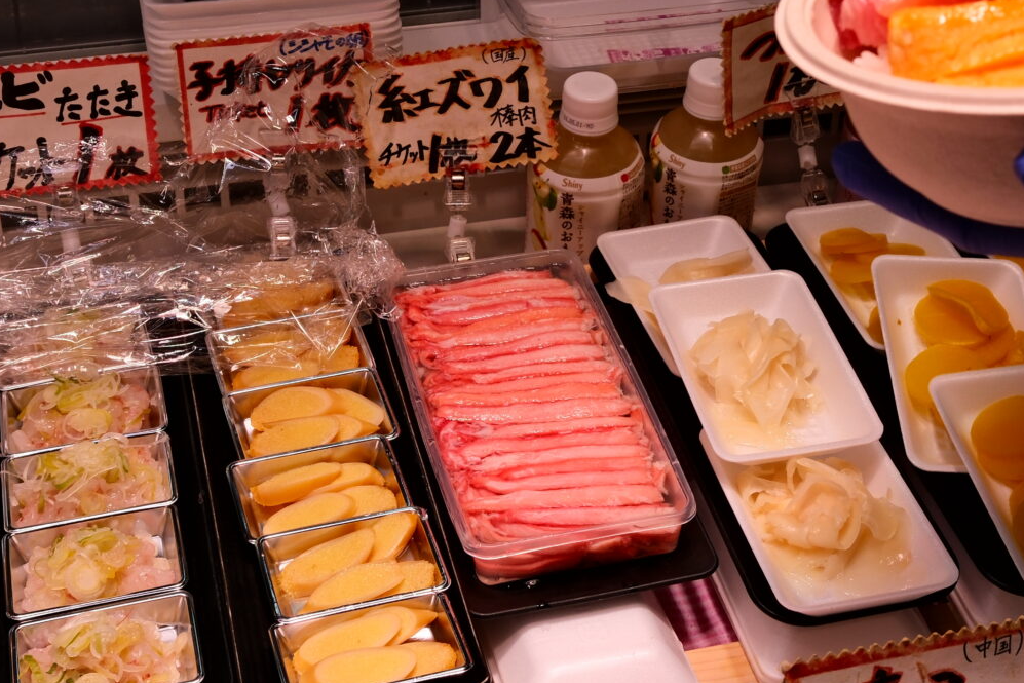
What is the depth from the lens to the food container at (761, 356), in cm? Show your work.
Edge pixels: (653, 291), (879, 436)
Actual span across the view ≈ 12.4 cm
Span in the image = √((879 - 653)² + (436 - 291)²) = 269 px
Focal length ≈ 1900 px
Distance = focal length · actual span / span in the image = 1900 · 12.4 / 269 = 87.6 cm
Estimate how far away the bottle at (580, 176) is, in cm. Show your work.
Edge pixels: (585, 71), (585, 259)
Actual span across the view ≈ 10.2 cm
Span in the image = 259 - 71 = 188 px
Distance = focal length · actual span / span in the image = 1900 · 10.2 / 188 = 103.1 cm
